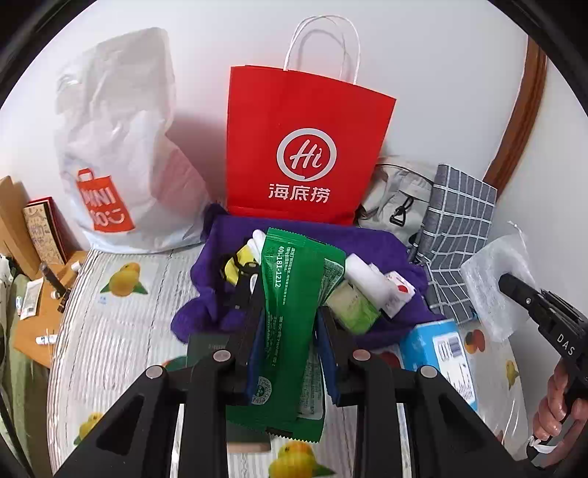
Between the surface at (427, 94) and the surface at (116, 238), the one that comes first in depth is the surface at (116, 238).
Between the surface at (150, 92) and the surface at (99, 281), the greater distance from the camera belongs to the surface at (99, 281).
The straight-line distance between the surface at (464, 224) and the surface at (348, 216) is two hundred fifty-four millimetres.
